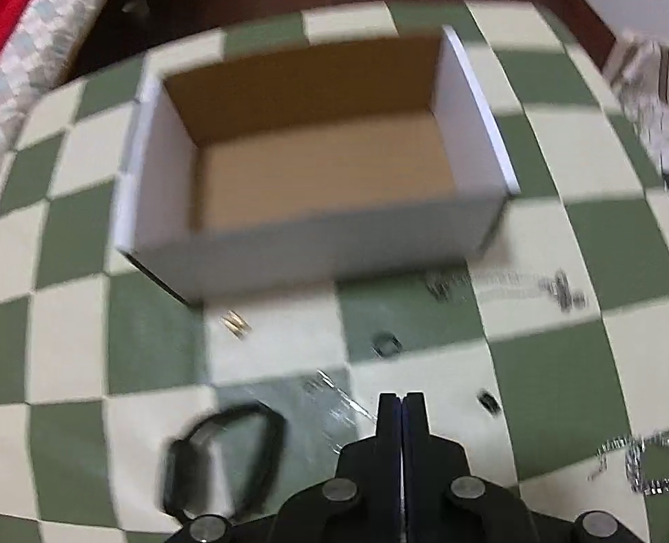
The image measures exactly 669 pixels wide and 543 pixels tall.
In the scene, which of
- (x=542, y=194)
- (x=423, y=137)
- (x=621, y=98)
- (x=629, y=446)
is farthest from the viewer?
(x=621, y=98)

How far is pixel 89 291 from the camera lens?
25.6 centimetres

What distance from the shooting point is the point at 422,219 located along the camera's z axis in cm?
18.9

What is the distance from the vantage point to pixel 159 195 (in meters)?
0.222

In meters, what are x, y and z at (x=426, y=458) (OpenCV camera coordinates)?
(0.018, 0.039, 0.080)

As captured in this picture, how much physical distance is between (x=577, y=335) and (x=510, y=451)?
0.260 feet

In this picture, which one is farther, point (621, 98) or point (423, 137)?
point (621, 98)

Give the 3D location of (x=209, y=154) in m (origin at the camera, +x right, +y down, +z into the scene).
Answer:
(-0.090, -0.083, 0.284)

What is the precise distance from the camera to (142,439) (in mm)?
216

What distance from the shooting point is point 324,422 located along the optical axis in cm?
21.1

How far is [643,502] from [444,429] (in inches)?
5.32

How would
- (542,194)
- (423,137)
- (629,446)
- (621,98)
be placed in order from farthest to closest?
(621,98) > (423,137) > (542,194) > (629,446)

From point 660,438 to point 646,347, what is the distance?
58 mm

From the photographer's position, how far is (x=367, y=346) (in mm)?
225

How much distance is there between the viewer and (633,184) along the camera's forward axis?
0.818 ft

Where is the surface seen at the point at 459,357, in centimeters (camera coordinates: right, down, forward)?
(6.7, 4.6, 21.7)

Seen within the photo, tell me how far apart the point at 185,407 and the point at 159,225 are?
101mm

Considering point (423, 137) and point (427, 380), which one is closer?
point (427, 380)

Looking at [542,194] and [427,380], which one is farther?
[542,194]

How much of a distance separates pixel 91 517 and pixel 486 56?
0.446m

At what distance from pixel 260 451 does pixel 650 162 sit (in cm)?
34.3

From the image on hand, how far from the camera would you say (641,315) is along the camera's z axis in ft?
0.700

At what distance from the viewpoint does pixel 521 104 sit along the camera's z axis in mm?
283
